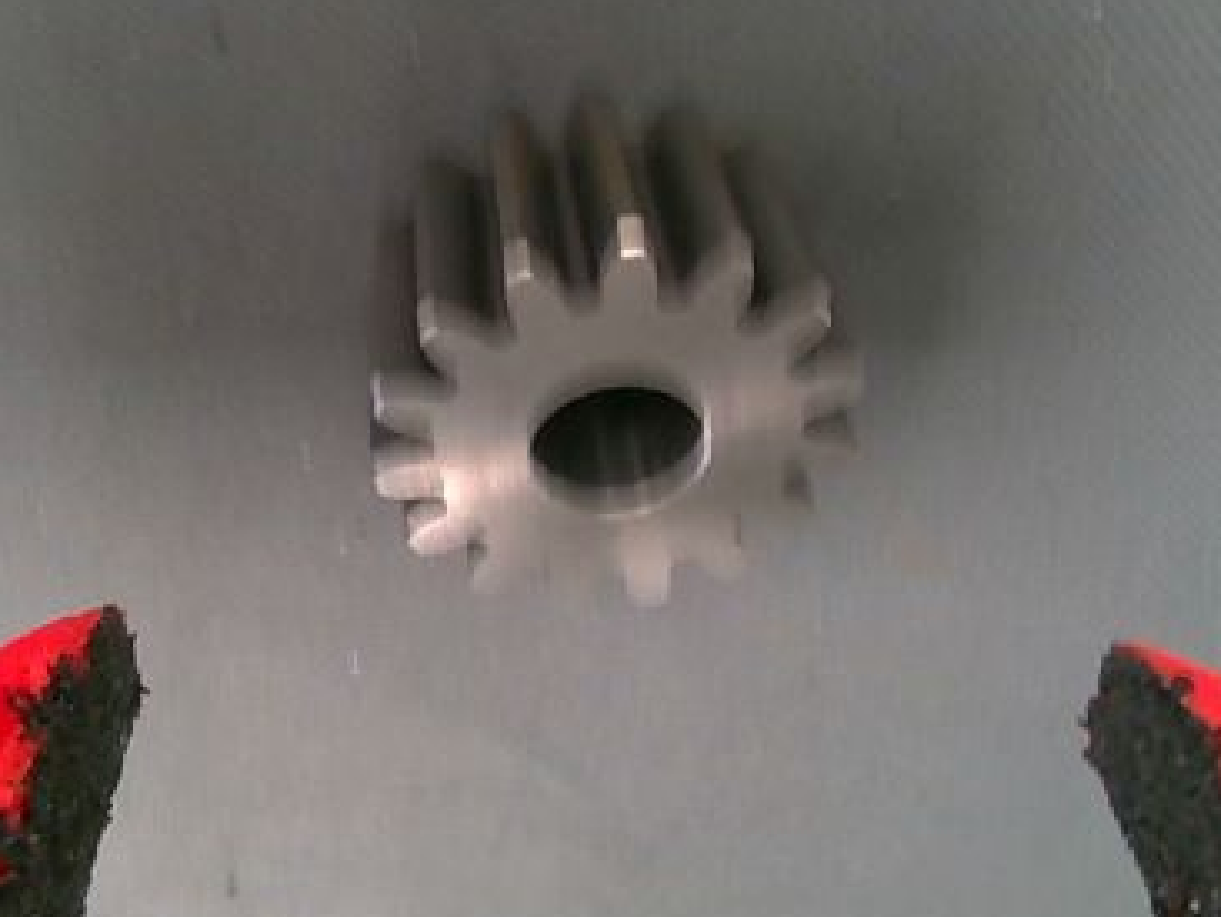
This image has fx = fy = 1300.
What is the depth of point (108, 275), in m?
0.123
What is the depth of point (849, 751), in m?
0.185
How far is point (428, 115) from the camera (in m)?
0.114
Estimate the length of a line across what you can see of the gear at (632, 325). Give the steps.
Actual size ≈ 4.0 cm
Opposite edges: (574, 551), (686, 118)
Apparent size = √((686 − 574)² + (551 − 118)²) = 447 px
